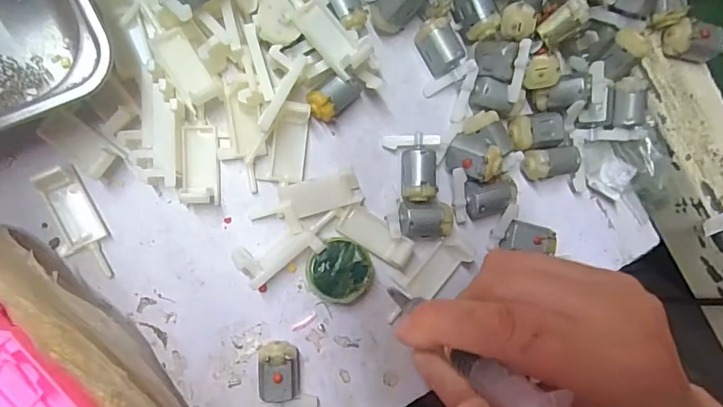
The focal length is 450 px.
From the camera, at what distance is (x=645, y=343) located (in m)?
0.150

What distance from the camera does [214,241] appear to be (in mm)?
235

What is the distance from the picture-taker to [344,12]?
0.236 m

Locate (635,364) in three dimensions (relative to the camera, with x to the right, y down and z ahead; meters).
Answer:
(0.086, 0.051, 0.148)

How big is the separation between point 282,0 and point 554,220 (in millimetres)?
195

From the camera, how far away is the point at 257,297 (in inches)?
9.38

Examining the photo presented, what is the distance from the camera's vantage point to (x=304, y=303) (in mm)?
242

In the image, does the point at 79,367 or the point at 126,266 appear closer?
the point at 79,367

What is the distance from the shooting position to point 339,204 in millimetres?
239

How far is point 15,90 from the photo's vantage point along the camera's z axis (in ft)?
0.688

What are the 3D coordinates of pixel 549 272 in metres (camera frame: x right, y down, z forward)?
(0.070, 0.026, 0.173)

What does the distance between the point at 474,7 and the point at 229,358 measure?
22.6 cm

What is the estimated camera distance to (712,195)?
27.4cm

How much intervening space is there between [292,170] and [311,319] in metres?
0.081

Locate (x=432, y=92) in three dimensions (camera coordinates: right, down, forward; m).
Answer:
(0.040, -0.063, 0.258)

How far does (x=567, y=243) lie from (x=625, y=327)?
0.126 meters

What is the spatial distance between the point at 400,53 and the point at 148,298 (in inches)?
7.49

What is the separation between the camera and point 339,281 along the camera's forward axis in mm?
230

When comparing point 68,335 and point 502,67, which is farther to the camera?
point 502,67

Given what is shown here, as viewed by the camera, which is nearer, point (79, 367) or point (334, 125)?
point (79, 367)

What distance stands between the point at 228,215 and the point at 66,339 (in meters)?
0.090
